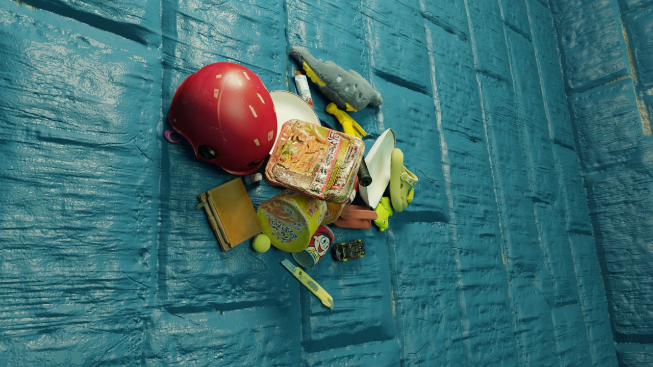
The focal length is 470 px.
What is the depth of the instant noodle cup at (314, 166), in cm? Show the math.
Endpoints: (273, 148), (357, 174)
Actual span ≈ 18.8 cm
Span in pixels = √((357 − 273)² + (174 − 148)²) = 88 px
Distance from the camera = focal length × actual span ÷ span in pixels = 470 × 18.8 ÷ 88 = 100.4 cm
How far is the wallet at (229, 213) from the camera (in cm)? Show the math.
Endpoints: (214, 187), (239, 243)
Actual span ≈ 13.0 cm
Span in pixels = √((239 − 214)² + (243 − 187)²) = 61 px
Distance from the camera = focal length × actual span ÷ span in pixels = 470 × 13.0 ÷ 61 = 100.2 cm
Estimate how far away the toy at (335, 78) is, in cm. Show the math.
Endpoints: (292, 45), (378, 106)
Actual span ≈ 29.2 cm
Span in pixels = √((378 − 292)² + (106 − 45)²) = 105 px
Distance from the camera = focal length × actual span ÷ span in pixels = 470 × 29.2 ÷ 105 = 130.7 cm
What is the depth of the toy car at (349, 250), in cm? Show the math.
Endpoints: (333, 253), (364, 248)
Actual span ≈ 8.0 cm
Span in pixels = √((364 − 333)² + (253 − 248)²) = 31 px
Distance from the camera = focal length × actual span ÷ span in pixels = 470 × 8.0 ÷ 31 = 121.3 cm
